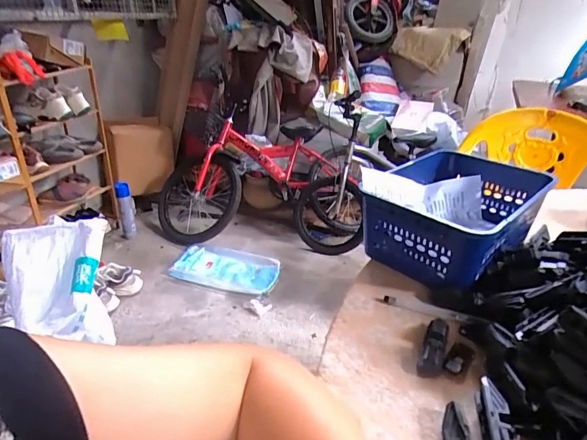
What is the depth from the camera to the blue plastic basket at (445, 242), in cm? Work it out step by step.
Edges: (361, 189), (552, 189)
Actual size across the view ≈ 26.7 cm
Size in the image = 552 − 361 = 191 px
Focal length ≈ 400 px
Depth = focal length × actual size ÷ size in the image = 400 × 26.7 ÷ 191 = 55.9 cm
